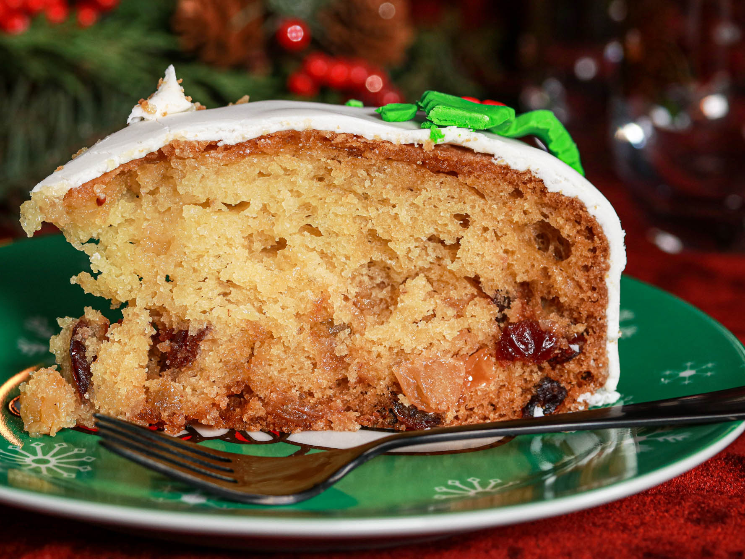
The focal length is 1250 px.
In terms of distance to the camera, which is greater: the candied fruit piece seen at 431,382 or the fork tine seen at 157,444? The candied fruit piece.
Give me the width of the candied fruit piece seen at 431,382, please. About 1.5 centimeters.
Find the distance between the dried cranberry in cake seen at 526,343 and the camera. About 26.9 centimeters.
